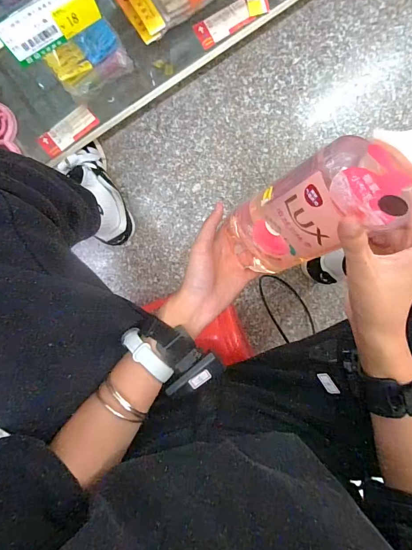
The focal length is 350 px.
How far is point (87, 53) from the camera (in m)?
0.524
